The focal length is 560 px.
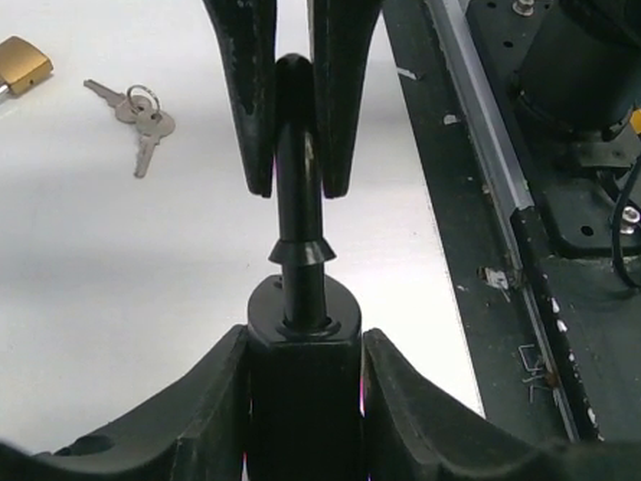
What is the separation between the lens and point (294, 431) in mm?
107

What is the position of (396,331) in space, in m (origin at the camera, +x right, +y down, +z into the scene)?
(0.033, 0.040, 0.243)

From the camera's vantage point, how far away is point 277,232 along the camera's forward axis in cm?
26.7

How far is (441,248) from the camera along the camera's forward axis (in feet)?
0.889

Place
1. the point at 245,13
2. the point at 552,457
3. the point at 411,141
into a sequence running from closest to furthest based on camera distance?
1. the point at 552,457
2. the point at 245,13
3. the point at 411,141

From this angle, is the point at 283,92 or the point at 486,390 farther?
the point at 486,390

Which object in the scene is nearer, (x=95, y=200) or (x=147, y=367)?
(x=147, y=367)

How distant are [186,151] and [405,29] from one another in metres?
0.193

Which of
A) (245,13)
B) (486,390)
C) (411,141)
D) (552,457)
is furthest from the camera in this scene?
(411,141)

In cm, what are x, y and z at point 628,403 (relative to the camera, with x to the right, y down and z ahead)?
(13.0, 6.9, 23.1)

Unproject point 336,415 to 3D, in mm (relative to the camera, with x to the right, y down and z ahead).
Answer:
(3, 34, 107)

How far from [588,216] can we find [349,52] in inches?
8.87

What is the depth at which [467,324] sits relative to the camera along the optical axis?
0.878 ft

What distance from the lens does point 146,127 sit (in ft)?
0.963

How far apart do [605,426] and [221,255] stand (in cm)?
18.0

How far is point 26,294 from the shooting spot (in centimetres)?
23.6

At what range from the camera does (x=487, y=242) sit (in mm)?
297

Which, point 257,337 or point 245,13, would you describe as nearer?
point 245,13

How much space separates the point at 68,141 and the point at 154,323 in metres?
0.115

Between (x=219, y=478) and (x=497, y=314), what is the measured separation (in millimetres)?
204

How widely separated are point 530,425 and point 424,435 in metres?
0.189

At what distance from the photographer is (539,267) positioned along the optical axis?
0.268 metres

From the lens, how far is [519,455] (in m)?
0.067
